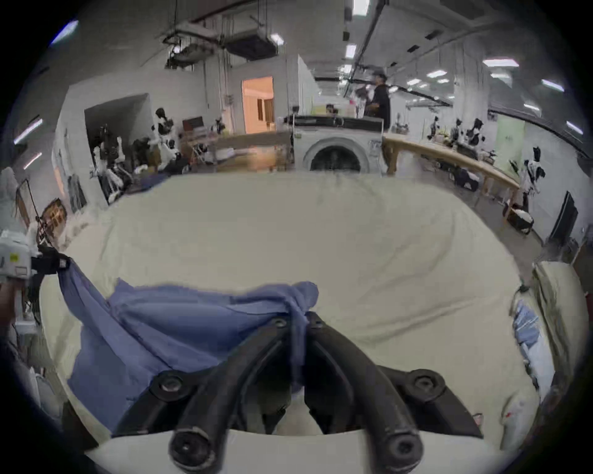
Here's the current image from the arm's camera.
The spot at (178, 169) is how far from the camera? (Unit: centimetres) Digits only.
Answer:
286.9
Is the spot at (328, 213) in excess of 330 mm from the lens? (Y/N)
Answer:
Y.
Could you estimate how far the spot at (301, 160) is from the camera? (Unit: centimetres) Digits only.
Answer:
114.2
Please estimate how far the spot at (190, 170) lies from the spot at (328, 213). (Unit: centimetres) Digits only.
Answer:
396.2
